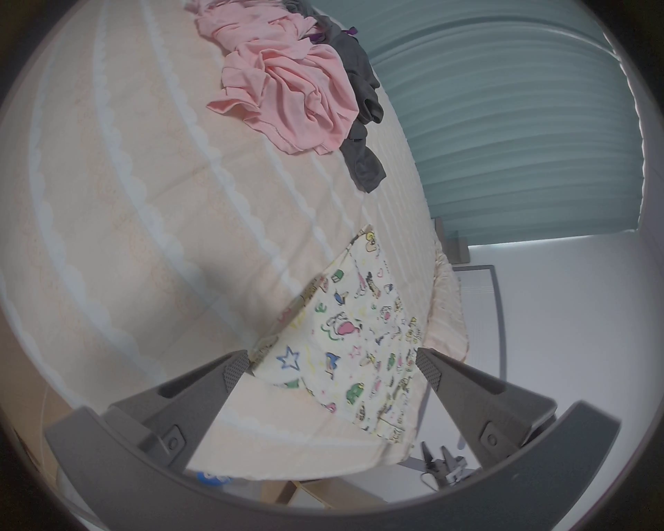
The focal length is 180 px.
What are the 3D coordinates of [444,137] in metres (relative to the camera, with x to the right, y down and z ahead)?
(0.823, -0.925, 0.981)

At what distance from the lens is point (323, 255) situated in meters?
0.25

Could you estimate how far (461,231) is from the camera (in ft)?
4.87

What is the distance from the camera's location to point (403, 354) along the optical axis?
491 millimetres

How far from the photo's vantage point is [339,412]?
0.798ft

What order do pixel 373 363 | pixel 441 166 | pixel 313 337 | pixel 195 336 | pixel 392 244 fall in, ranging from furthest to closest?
pixel 441 166 → pixel 392 244 → pixel 373 363 → pixel 313 337 → pixel 195 336

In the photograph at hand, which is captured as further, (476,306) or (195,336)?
(476,306)

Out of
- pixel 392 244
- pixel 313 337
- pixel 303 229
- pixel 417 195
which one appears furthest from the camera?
pixel 417 195

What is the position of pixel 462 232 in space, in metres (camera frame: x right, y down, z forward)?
(1.275, -0.325, 1.480)

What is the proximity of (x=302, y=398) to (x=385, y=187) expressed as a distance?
0.52 m

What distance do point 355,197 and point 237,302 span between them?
277 millimetres

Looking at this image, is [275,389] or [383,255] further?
[383,255]

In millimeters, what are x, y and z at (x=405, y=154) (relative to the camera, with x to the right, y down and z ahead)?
(393, -583, 806)

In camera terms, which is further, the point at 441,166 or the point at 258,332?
the point at 441,166

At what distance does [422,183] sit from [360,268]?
1399 mm

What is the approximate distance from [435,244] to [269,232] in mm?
1258

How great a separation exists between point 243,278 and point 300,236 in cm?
8.8

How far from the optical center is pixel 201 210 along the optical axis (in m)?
0.13

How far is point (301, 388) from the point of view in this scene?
0.20m

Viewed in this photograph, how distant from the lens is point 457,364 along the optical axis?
60 millimetres

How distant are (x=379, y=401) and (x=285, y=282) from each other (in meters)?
0.37

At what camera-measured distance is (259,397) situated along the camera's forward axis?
0.15m

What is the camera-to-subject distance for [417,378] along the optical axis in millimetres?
677
